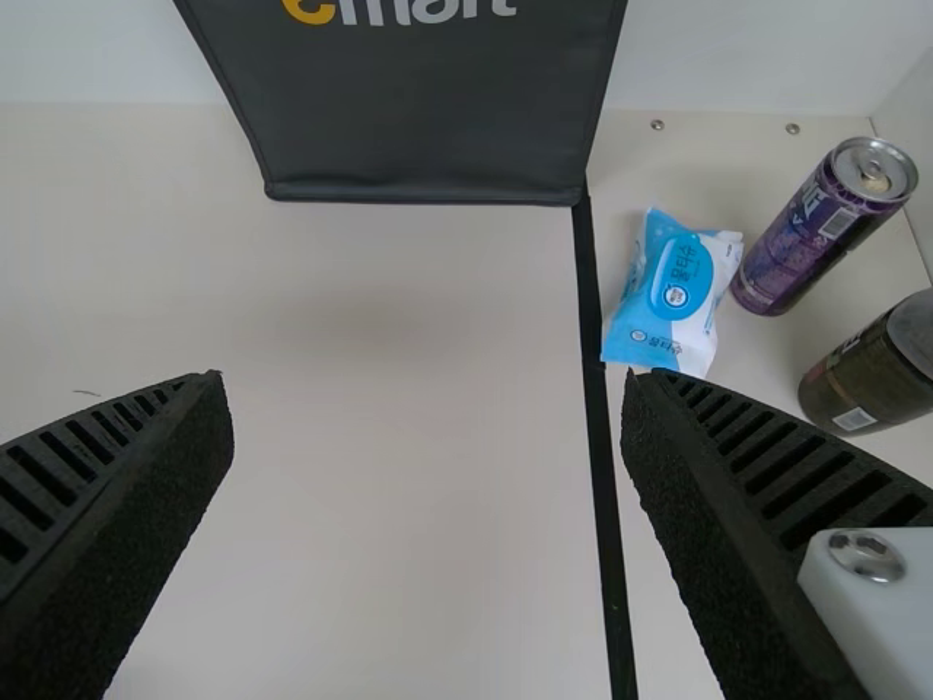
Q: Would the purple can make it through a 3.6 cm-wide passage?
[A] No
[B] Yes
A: A
